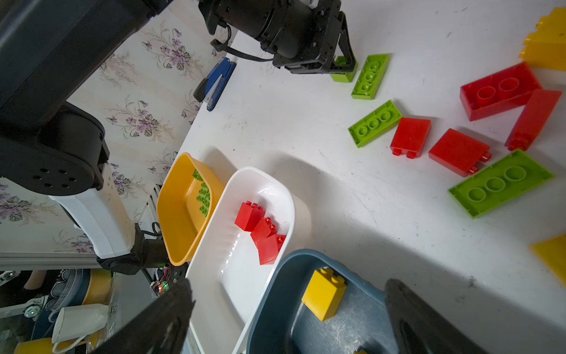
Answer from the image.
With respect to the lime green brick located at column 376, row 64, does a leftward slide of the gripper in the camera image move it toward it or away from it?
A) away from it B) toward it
A)
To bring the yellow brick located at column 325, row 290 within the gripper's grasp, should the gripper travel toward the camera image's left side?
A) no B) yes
A)
